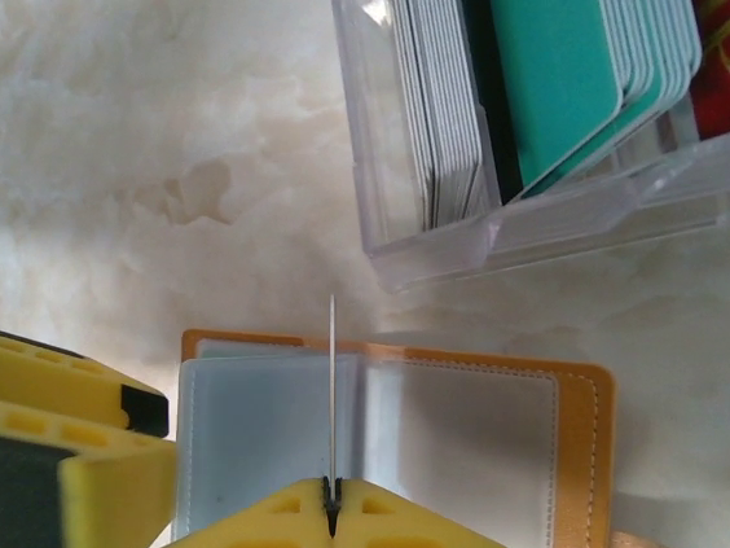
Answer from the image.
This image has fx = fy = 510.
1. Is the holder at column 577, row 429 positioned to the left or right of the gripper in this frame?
right
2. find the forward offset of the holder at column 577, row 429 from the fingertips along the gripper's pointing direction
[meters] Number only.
0.042
